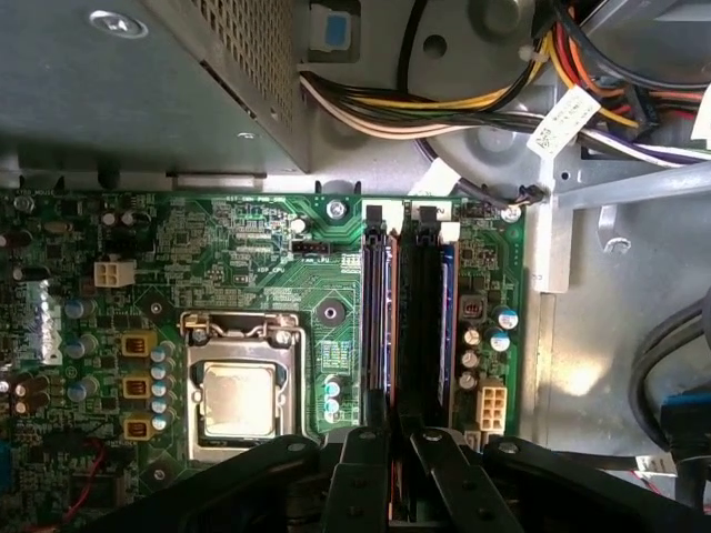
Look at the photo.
1. What distance is the power supply box at 146,89 from the camera at?
7.8 cm
2. In this picture, how far from the camera is point 164,235?
18.5 cm
3. Work out how far the power supply box at 146,89 is from point 561,483.
11.1 cm
4. Taking point 561,483 as the closer one, how much farther is point 314,287?
9.6 cm
5. Please verify whether the lens is less than 40 cm from point 164,349. Answer yes or no.
yes
6. What depth does the camera see point 306,151 at?
17.8 cm
